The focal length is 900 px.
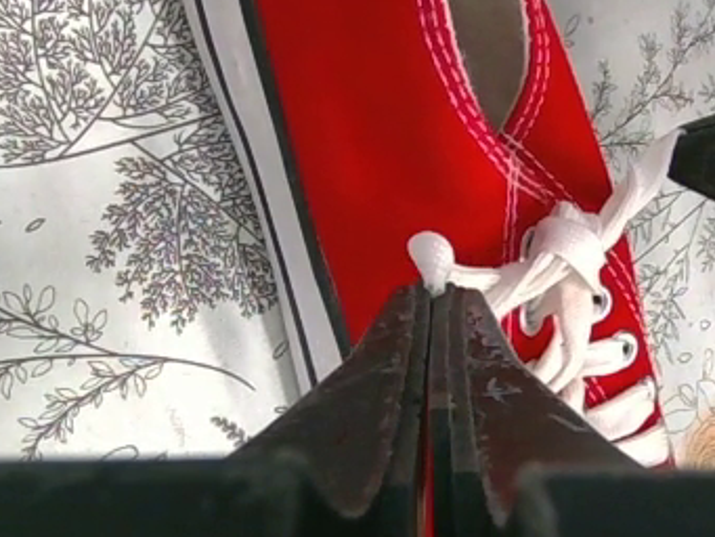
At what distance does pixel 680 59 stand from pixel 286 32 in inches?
6.91

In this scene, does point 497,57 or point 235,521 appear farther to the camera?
point 497,57

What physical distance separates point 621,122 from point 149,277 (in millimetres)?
161

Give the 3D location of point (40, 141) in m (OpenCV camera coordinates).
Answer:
(-0.063, -0.026, 0.188)

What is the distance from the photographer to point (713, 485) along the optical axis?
3.2cm

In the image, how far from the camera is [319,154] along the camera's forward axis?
185mm

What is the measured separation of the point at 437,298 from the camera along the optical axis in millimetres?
135

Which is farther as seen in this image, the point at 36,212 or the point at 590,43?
the point at 590,43

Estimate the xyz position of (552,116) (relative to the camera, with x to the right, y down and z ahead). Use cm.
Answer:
(4.3, -3.4, 19.4)

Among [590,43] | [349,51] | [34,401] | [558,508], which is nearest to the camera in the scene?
[558,508]

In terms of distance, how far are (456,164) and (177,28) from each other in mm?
72

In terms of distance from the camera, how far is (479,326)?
0.119 meters

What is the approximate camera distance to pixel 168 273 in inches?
8.13

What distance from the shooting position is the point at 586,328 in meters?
0.209

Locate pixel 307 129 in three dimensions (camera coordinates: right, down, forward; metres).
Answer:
(-0.010, -0.029, 0.184)

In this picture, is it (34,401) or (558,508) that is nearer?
(558,508)

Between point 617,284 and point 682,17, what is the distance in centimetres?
12.9

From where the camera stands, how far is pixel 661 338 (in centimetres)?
30.7

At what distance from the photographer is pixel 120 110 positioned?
196 millimetres

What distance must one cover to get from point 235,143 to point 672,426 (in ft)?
0.639

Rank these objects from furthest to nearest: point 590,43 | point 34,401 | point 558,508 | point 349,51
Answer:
point 590,43
point 34,401
point 349,51
point 558,508

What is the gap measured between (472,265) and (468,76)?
0.126ft

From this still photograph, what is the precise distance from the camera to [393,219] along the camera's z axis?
7.23 inches
